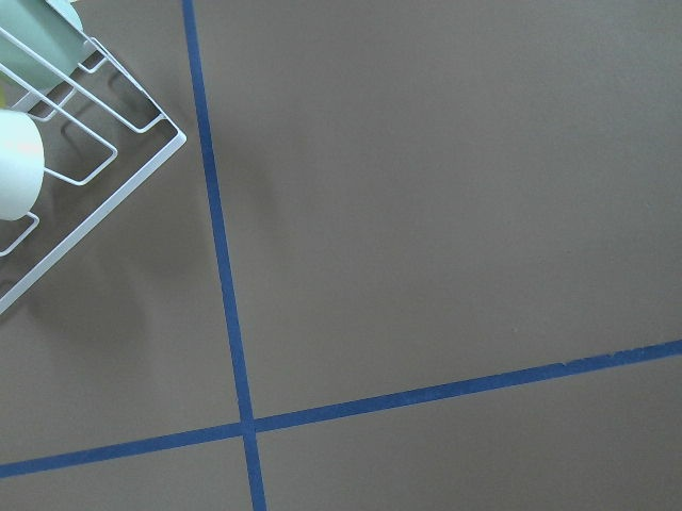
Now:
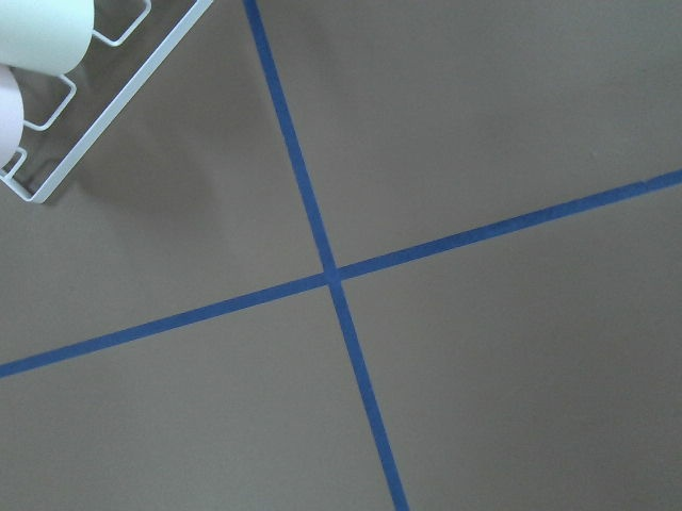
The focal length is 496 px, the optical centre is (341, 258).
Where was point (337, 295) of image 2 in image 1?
[250, 447]
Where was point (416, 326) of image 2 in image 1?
[325, 490]
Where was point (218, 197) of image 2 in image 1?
[151, 334]
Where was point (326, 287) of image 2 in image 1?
[241, 438]
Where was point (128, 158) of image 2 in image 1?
[75, 287]
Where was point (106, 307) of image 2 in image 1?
[29, 431]
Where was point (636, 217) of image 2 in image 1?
[555, 400]
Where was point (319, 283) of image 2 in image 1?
[234, 433]
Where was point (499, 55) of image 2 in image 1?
[427, 227]
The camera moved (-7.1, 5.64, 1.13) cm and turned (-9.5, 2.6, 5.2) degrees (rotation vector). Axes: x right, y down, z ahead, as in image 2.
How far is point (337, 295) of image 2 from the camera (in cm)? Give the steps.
In image 1: (250, 447)
Lens distortion: small
With the camera's turn undone = (250, 447) rotated by (9.5, -2.6, -5.2) degrees = (245, 367)
Shift in x = 245 - 337 = -92 px
Pixels from centre = 245 - 341 = -96 px
Depth = (focal length * move right - pixels from centre * move ahead) / shift = (496 * (-7.1) - (-96) * 1.13) / (-92) = (-3521.6 - (-108.48)) / (-92) = -3413.12 / (-92) = 37.1 cm
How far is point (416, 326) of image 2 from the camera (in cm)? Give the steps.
In image 1: (325, 490)
Lens distortion: small
With the camera's turn undone = (325, 490) rotated by (9.5, -2.6, -5.2) degrees = (320, 398)
Shift in x = 320 - 416 = -96 px
Pixels from centre = 320 - 341 = -21 px
Depth = (focal length * move right - pixels from centre * move ahead) / shift = (496 * (-7.1) - (-21) * 1.13) / (-96) = (-3521.6 - (-23.73)) / (-96) = -3497.87 / (-96) = 36.4 cm
